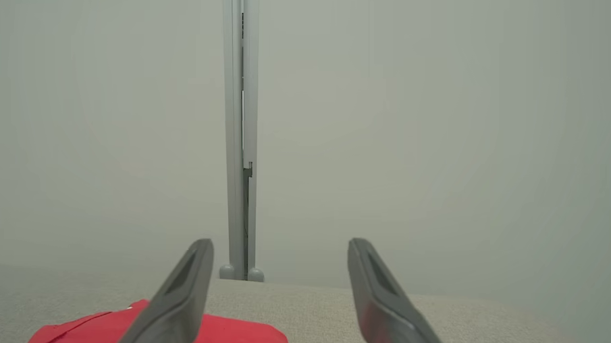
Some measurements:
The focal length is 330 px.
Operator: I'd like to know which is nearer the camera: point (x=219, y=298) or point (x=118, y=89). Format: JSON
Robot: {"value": "point (x=219, y=298)"}
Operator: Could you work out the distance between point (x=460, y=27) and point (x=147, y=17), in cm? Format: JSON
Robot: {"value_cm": 62.6}
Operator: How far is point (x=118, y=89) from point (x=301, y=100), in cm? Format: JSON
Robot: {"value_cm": 41.4}
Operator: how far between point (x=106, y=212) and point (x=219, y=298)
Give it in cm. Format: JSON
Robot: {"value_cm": 54.2}
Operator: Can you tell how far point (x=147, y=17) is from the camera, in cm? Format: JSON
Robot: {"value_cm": 72.0}
